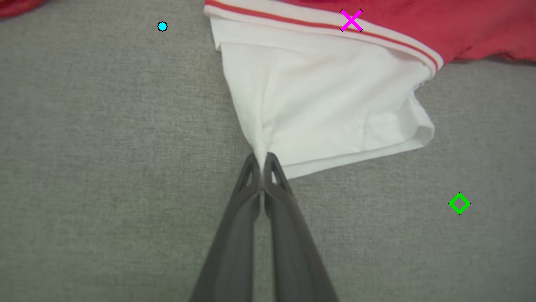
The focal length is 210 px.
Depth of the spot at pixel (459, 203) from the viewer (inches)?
about 5.1 inches
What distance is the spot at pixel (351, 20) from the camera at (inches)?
about 5.3 inches
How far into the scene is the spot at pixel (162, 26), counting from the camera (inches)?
about 5.2 inches
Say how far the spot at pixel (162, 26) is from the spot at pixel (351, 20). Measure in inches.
about 4.9 inches
